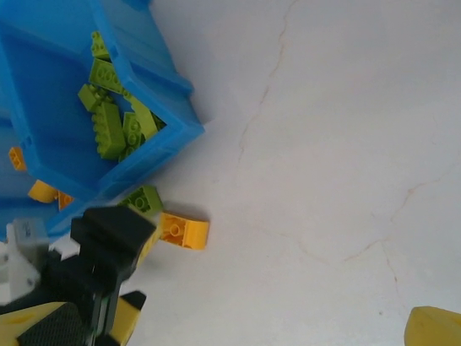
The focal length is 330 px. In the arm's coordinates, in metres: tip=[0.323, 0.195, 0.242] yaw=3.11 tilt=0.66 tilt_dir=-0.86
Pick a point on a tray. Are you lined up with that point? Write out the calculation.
Tray: at (150, 146)
Going straight down, the gripper lands at: (360, 242)
Gap right in the image ≈ -0.192 m
Gap up in the image ≈ 0.090 m
Image right, in the arm's axes = (cos(yaw), sin(yaw)) = (cos(3.11), sin(3.11)) = (-1.000, 0.032)
Image up, in the arm's axes = (-sin(yaw), cos(yaw)) = (-0.032, -1.000)
Move = gap right × image right + gap up × image up = -0.192 × (-1.000, 0.032) + 0.090 × (-0.032, -1.000) = (0.189, -0.096) m
Goal = tip + move = (0.323, 0.195) + (0.189, -0.096) = (0.512, 0.099) m
Distance to move = √(0.189² + (-0.096)²) = 0.212 m
Lined up (within 0.02 m)? 0.212 ≥ 0.02, so no
